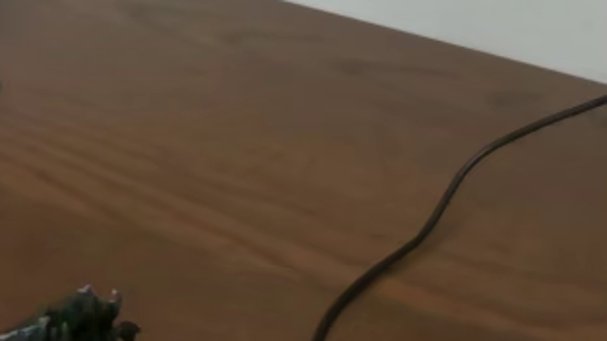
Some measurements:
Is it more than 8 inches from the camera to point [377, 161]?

yes

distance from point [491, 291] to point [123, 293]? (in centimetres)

Estimated: 18.5 centimetres.

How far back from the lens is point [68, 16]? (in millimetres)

Somewhere near 562 millimetres.

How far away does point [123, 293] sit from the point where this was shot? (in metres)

Depth: 0.323 metres.

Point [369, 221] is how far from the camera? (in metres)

The camera is 0.373 metres from point [369, 221].

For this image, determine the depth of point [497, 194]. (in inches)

15.8 inches, roughly.

